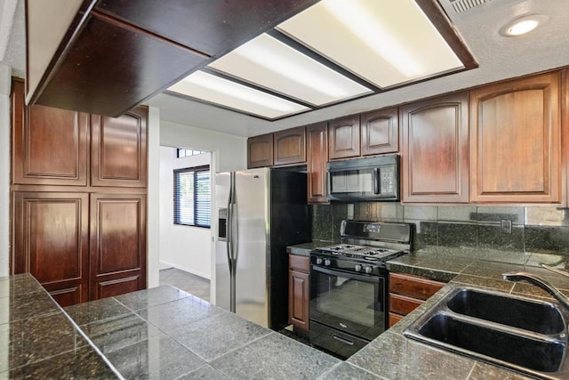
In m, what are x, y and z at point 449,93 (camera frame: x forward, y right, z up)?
(2.32, 1.28, 0.74)

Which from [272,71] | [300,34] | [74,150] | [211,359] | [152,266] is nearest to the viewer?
[211,359]

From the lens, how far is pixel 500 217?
2.33m

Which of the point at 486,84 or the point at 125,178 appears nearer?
the point at 486,84

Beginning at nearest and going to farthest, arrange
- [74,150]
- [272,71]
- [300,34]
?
1. [300,34]
2. [272,71]
3. [74,150]

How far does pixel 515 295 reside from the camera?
4.82 ft

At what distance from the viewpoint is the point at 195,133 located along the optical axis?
11.4ft

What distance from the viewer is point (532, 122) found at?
1.99 m

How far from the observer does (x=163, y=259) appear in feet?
21.0

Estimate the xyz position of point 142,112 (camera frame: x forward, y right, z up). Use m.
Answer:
(2.69, -1.27, 0.69)

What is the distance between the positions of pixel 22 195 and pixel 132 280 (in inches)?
41.0

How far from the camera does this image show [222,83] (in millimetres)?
2027

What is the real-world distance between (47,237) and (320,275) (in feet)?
7.13

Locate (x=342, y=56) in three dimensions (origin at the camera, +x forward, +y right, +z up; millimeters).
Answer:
(1654, 322, 737)

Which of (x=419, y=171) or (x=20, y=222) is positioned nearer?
(x=20, y=222)

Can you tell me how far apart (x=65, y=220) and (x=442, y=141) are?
295 centimetres

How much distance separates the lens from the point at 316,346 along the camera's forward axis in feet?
9.16

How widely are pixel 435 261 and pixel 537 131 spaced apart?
3.66ft

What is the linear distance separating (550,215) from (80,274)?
3487 mm

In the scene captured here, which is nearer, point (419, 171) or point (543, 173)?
point (543, 173)

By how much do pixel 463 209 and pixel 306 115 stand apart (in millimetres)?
1612

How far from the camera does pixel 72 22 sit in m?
0.66

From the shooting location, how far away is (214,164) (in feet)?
12.2
